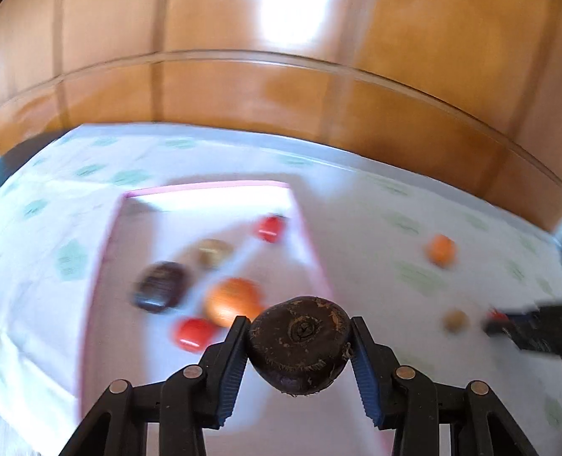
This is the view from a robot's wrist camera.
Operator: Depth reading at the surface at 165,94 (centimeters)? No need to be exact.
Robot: 47 cm
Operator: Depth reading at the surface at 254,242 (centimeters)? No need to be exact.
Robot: 26 cm
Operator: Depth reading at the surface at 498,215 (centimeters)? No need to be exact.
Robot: 44 cm
